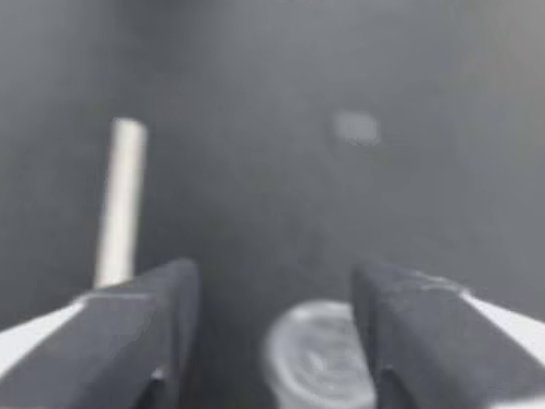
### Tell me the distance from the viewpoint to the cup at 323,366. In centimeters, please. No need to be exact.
31 centimeters

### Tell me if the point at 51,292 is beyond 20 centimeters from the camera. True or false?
true

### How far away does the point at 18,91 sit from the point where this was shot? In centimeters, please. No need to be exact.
42 centimeters

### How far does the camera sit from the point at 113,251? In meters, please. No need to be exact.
0.37 meters

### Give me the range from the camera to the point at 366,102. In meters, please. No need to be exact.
0.45 meters

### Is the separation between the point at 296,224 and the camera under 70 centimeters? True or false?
true

